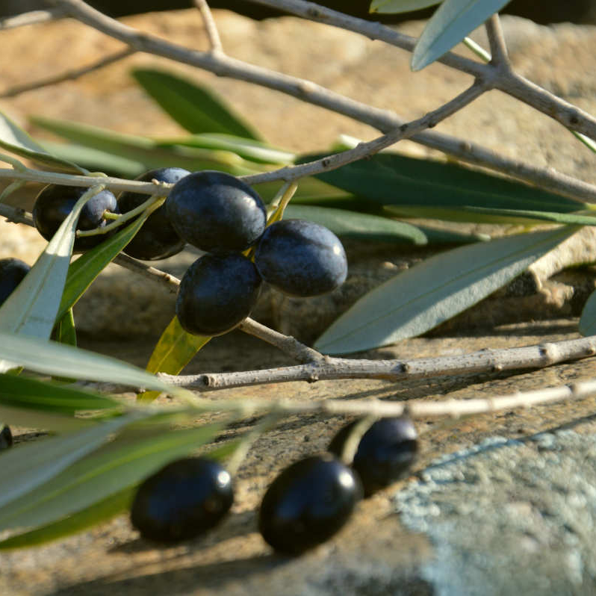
The silver-green leaf underside at pixel column 435, row 290 — how long is it (centimetres)?
5.9 centimeters
Let me check the distance from the narrow green leaf at pixel column 8, row 319 to the dark purple olive at pixel column 308, row 503. Report lengths in centimetres.
6.2 centimeters
Can I get the width of the silver-green leaf underside at pixel column 435, row 290 (centimetres)?
1.3 centimeters
Hey, how wide's the dark purple olive at pixel column 308, row 503 (centimetres)?
1.6 centimeters
